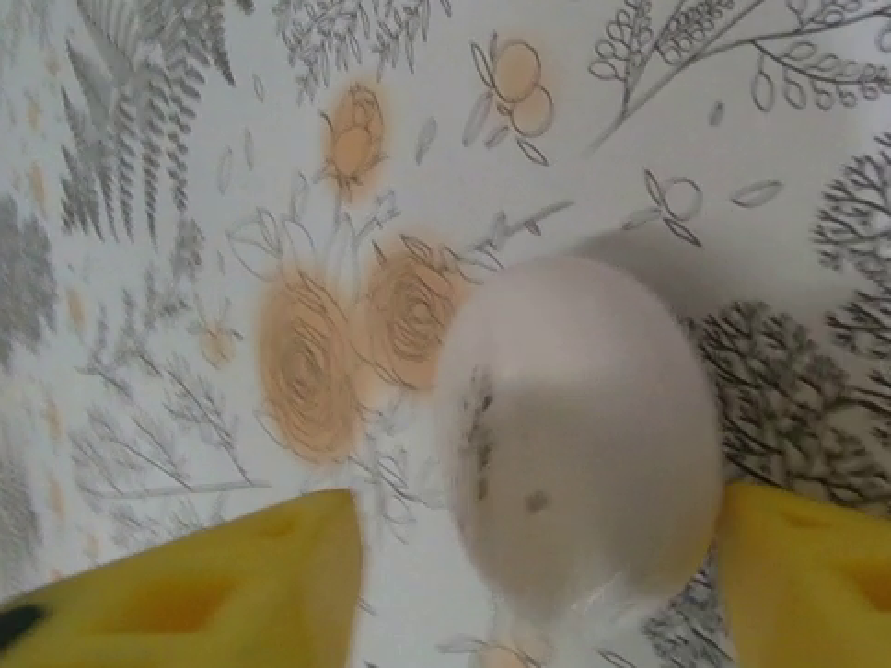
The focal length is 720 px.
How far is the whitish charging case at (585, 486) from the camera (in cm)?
9.1
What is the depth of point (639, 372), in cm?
8.4
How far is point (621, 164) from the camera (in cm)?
10.6
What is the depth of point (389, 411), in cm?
14.7
